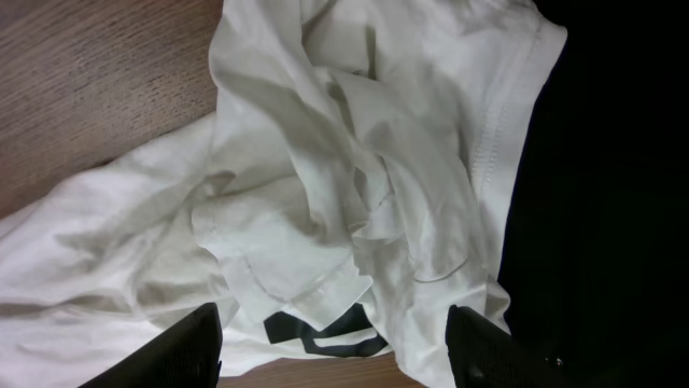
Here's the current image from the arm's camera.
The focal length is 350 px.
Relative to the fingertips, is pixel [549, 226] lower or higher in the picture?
Pixel [549, 226] is higher in the picture.
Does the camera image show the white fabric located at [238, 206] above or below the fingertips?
The white fabric located at [238, 206] appears above the fingertips in the camera image.
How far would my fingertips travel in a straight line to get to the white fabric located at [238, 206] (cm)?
About 9.3 centimeters straight-line.
